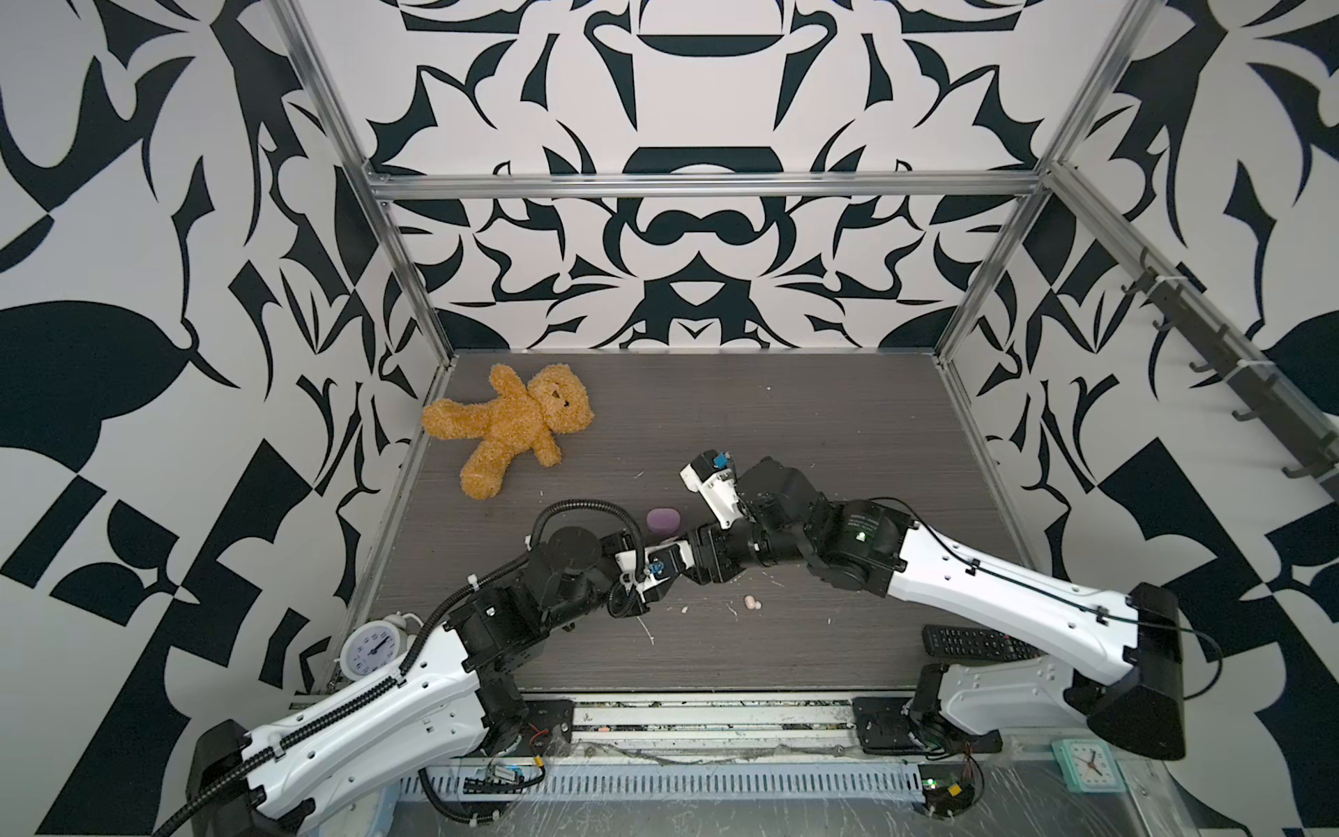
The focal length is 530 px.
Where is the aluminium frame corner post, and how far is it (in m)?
(1038, 198), 0.960 m
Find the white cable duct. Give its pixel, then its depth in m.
(656, 780), 0.717 m
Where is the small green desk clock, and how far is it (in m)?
(1086, 766), 0.711 m
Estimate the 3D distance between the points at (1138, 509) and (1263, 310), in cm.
31.4
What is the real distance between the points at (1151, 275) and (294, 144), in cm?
123.9
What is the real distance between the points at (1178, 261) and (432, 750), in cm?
111.0
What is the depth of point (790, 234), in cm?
106.5
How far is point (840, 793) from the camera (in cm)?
71.1
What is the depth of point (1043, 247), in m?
1.02
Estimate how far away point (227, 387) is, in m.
0.67
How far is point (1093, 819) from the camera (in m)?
0.69
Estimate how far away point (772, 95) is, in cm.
85.6
